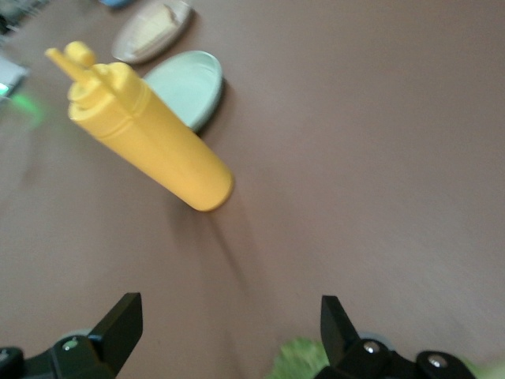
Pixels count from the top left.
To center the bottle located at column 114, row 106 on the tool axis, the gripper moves 0.09 metres to the left and 0.11 metres up.
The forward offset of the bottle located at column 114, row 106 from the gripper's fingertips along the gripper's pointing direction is 0.07 metres.
